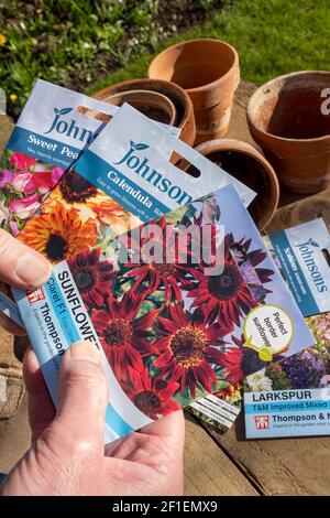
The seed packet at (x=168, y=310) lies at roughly 501 millimeters from the camera.
